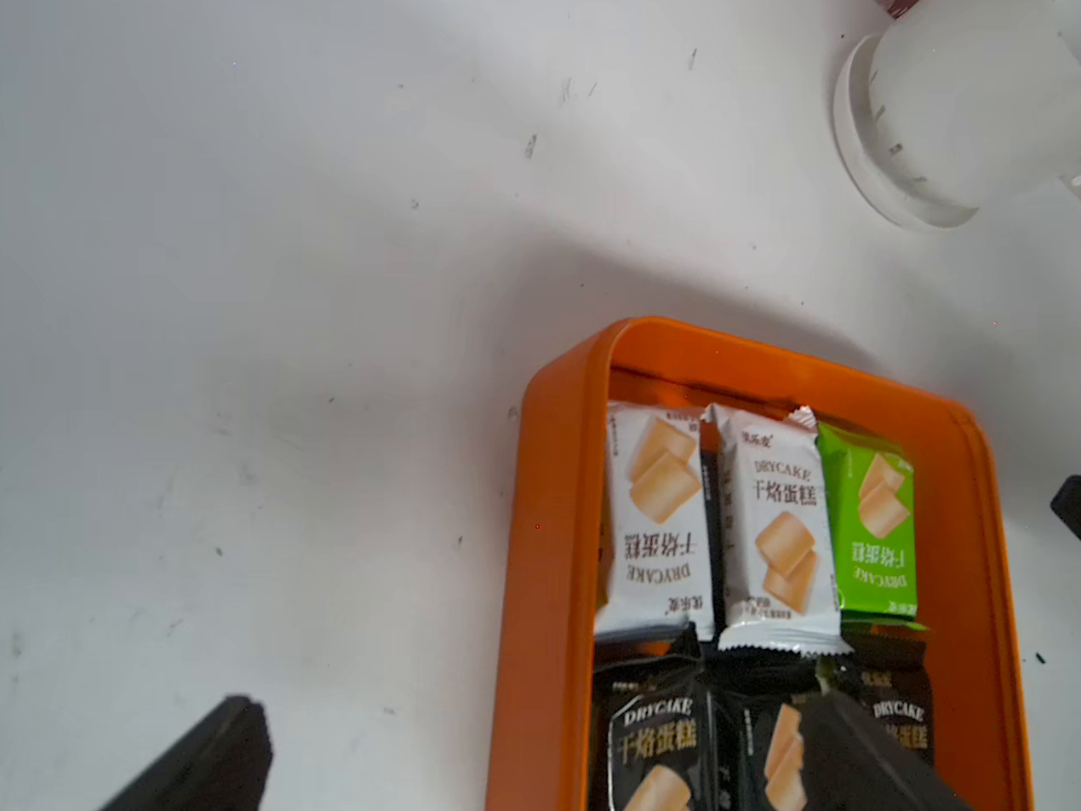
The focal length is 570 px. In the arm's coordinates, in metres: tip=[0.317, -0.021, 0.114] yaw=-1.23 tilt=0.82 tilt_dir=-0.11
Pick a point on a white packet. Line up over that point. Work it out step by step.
White packet: at (658, 561)
Where the gripper would land: (407, 636)
Error right in the picture ≈ 0.070 m
Error up in the picture ≈ 0.022 m
Picture right, in the arm's axes = (cos(yaw), sin(yaw)) = (cos(-1.23), sin(-1.23)) = (0.334, -0.942)
Picture up, in the arm's axes = (-sin(yaw), cos(yaw)) = (0.942, 0.334)
Move = error right * picture right + error up * picture up = 0.070 * (0.334, -0.942) + 0.022 * (0.942, 0.334) = (0.044, -0.059) m
Target = tip + move = (0.317, -0.021) + (0.044, -0.059) = (0.361, -0.080) m
Distance to move = sqrt(0.044^2 + (-0.059)^2) = 0.074 m
Lined up already (within 0.02 m)? 0.074 >= 0.02, so no
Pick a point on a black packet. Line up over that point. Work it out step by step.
Black packet: at (652, 710)
Where the gripper would land: (407, 636)
Error right in the picture ≈ 0.064 m
Error up in the picture ≈ -0.018 m
Picture right, in the arm's axes = (cos(yaw), sin(yaw)) = (cos(-1.23), sin(-1.23)) = (0.334, -0.942)
Picture up, in the arm's axes = (-sin(yaw), cos(yaw)) = (0.942, 0.334)
Move = error right * picture right + error up * picture up = 0.064 * (0.334, -0.942) + (-0.018) * (0.942, 0.334) = (0.004, -0.066) m
Target = tip + move = (0.317, -0.021) + (0.004, -0.066) = (0.321, -0.087) m
Distance to move = sqrt(0.004^2 + (-0.066)^2) = 0.066 m
Lined up already (within 0.02 m)? 0.066 >= 0.02, so no
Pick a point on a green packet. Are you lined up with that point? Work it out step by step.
Green packet: at (867, 473)
Where the gripper would land: (407, 636)
Error right in the picture ≈ 0.170 m
Error up in the picture ≈ 0.052 m
Picture right, in the arm's axes = (cos(yaw), sin(yaw)) = (cos(-1.23), sin(-1.23)) = (0.334, -0.942)
Picture up, in the arm's axes = (-sin(yaw), cos(yaw)) = (0.942, 0.334)
Move = error right * picture right + error up * picture up = 0.170 * (0.334, -0.942) + 0.052 * (0.942, 0.334) = (0.106, -0.143) m
Target = tip + move = (0.317, -0.021) + (0.106, -0.143) = (0.423, -0.164) m
Distance to move = sqrt(0.106^2 + (-0.143)^2) = 0.178 m
Lined up (within 0.02 m)? 0.178 >= 0.02, so no
